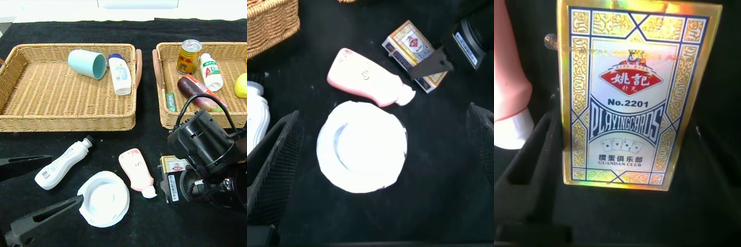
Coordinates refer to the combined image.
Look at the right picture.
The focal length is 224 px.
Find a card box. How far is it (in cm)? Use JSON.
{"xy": [631, 96], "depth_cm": 9.9}
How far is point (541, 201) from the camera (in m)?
0.078
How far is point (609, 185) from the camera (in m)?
0.128
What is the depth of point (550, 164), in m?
0.090
